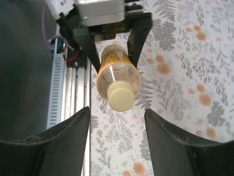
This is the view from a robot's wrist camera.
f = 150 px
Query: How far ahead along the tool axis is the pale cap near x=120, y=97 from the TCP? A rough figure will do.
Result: About 2 centimetres
